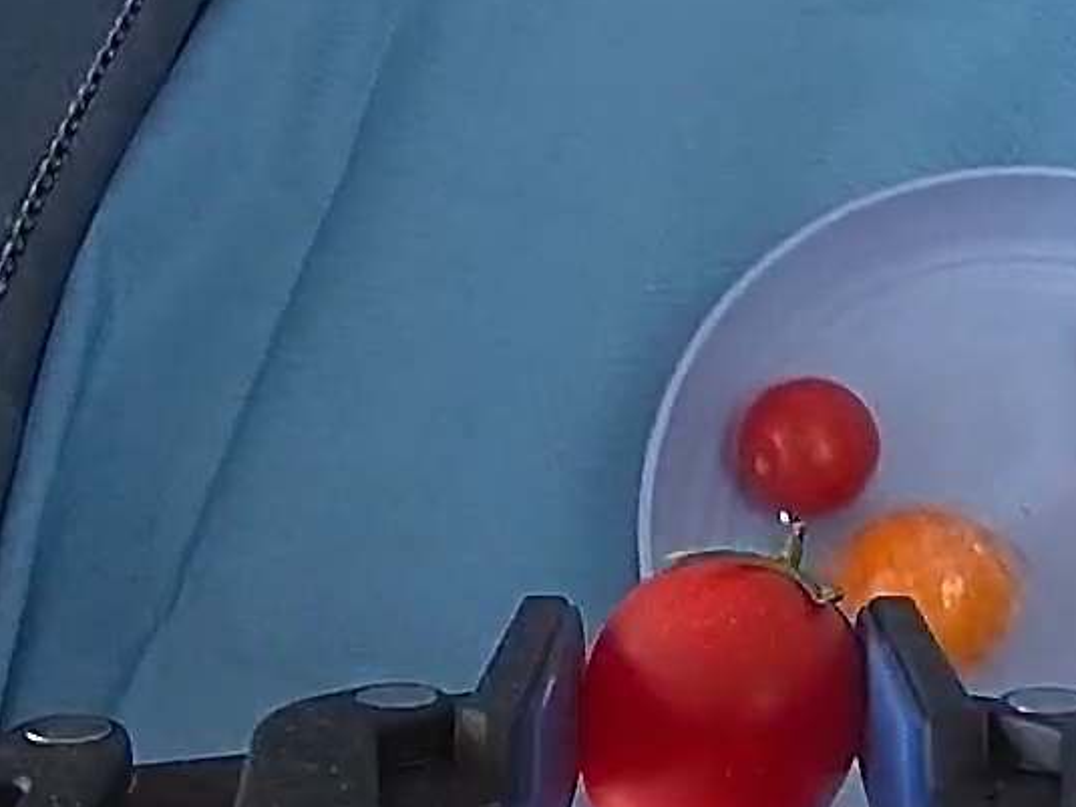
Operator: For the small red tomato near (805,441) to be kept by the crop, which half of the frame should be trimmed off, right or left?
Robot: Left
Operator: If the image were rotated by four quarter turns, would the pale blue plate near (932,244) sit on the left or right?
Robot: Right
